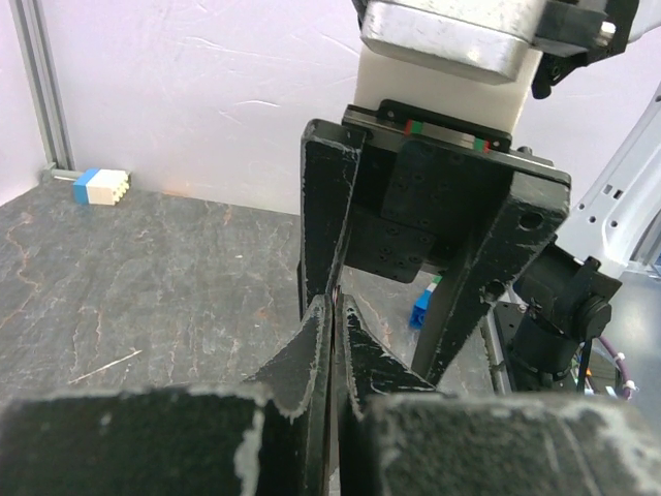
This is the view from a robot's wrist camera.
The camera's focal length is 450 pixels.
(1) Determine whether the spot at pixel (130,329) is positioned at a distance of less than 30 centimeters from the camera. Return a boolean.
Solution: false
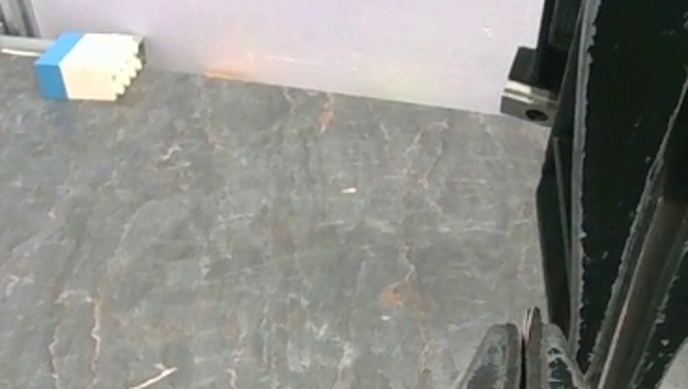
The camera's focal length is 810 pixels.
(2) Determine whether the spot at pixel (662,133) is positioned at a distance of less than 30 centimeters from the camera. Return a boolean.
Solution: true
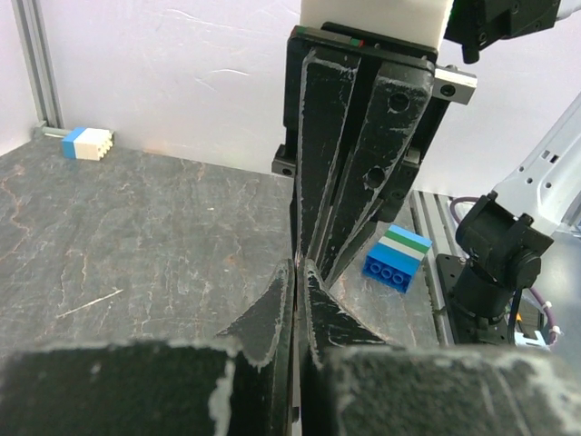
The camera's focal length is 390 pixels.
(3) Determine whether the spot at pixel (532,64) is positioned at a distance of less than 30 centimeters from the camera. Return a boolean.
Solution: false
